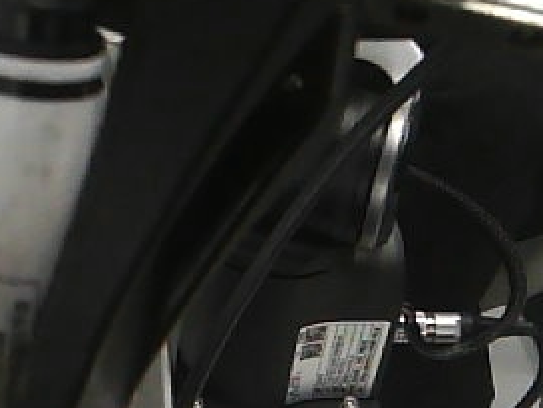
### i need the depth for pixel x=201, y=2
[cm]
10.4 cm

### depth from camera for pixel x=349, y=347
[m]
0.403 m

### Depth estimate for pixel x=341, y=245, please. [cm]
36.6 cm

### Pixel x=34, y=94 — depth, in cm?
10.5 cm

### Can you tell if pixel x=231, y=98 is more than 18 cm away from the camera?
No

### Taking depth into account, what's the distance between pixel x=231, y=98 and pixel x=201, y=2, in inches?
0.4 in

